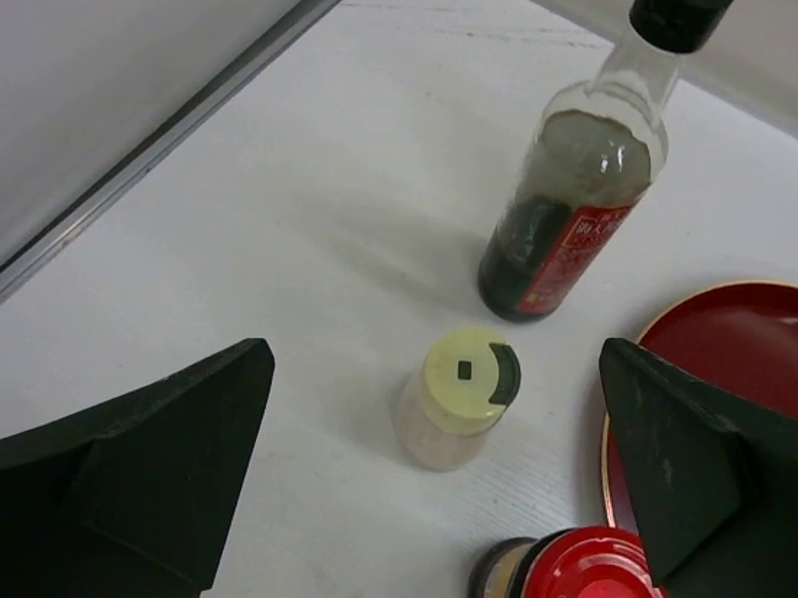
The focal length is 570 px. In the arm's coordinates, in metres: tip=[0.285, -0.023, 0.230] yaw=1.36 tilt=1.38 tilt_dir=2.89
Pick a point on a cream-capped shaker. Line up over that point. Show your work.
Cream-capped shaker: at (456, 399)
Spot straight below the gripper: (373, 485)
Gap right in the image: about 0.030 m
Gap up in the image: about 0.023 m
Image right, in the arm's axes = (cos(yaw), sin(yaw)) = (cos(1.36), sin(1.36)) = (0.209, 0.978)
Image up, in the arm's axes = (-sin(yaw), cos(yaw)) = (-0.978, 0.209)
Move = gap right * image right + gap up * image up = 0.030 * (0.209, 0.978) + 0.023 * (-0.978, 0.209) = (-0.016, 0.034) m
New position = tip + move = (0.285, -0.023) + (-0.016, 0.034) = (0.269, 0.011) m
Length of the move = sqrt((-0.016)^2 + 0.034^2) = 0.038 m
Already lined up (within 0.02 m)? 0.038 >= 0.02, so no
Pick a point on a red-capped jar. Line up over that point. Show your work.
Red-capped jar: at (586, 594)
Spot straight below the gripper: (373, 485)
Gap right in the image: about 0.073 m
Gap up in the image: about -0.058 m
Image right, in the arm's axes = (cos(yaw), sin(yaw)) = (cos(1.36), sin(1.36)) = (0.209, 0.978)
Image up, in the arm's axes = (-sin(yaw), cos(yaw)) = (-0.978, 0.209)
Move = gap right * image right + gap up * image up = 0.073 * (0.209, 0.978) + (-0.058) * (-0.978, 0.209) = (0.072, 0.059) m
New position = tip + move = (0.285, -0.023) + (0.072, 0.059) = (0.357, 0.036) m
Length of the move = sqrt(0.072^2 + 0.059^2) = 0.093 m
Already lined up (within 0.02 m)? 0.093 >= 0.02, so no
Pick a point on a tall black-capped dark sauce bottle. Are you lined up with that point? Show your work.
Tall black-capped dark sauce bottle: at (578, 194)
Spot straight below the gripper: (373, 485)
Gap right in the image: about 0.078 m
Gap up in the image: about 0.108 m
Image right, in the arm's axes = (cos(yaw), sin(yaw)) = (cos(1.36), sin(1.36)) = (0.209, 0.978)
Image up, in the arm's axes = (-sin(yaw), cos(yaw)) = (-0.978, 0.209)
Move = gap right * image right + gap up * image up = 0.078 * (0.209, 0.978) + 0.108 * (-0.978, 0.209) = (-0.089, 0.099) m
New position = tip + move = (0.285, -0.023) + (-0.089, 0.099) = (0.196, 0.076) m
Length of the move = sqrt((-0.089)^2 + 0.099^2) = 0.133 m
Lined up (within 0.02 m)? 0.133 >= 0.02, so no
